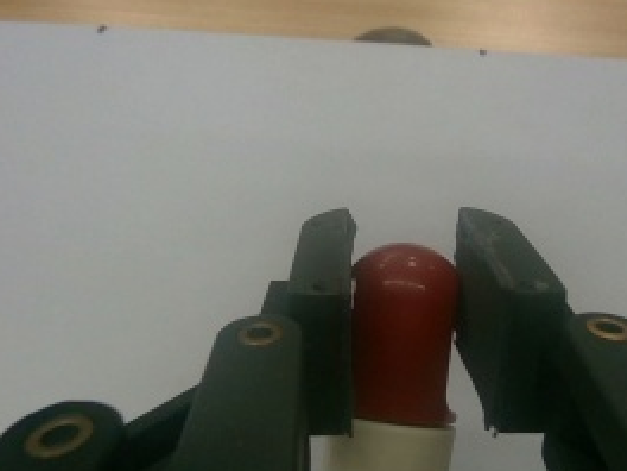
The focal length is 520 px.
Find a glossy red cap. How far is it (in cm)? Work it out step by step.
Location: (404, 274)
Edge pixels: (400, 422), (407, 243)
Span in pixels = sqrt((407 - 400)^2 + (422 - 243)^2) = 179 px
Actual span ≈ 3.3 cm
Depth = focal length * actual span / span in pixels = 520 * 3.3 / 179 = 9.6 cm
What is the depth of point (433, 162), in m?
0.21
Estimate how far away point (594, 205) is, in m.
0.20
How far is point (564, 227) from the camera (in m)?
0.19
